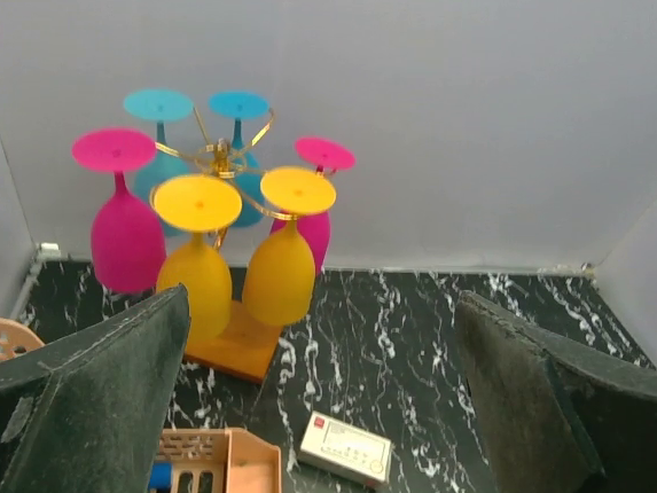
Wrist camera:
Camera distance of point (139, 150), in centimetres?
43.0 centimetres or so.
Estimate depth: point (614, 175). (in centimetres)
I'd say 88.0 centimetres.
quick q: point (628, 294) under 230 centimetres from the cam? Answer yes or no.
yes
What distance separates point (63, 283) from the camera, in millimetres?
712 millimetres.
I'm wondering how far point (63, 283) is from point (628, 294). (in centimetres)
110.3 centimetres or so.
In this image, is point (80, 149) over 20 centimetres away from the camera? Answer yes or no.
yes
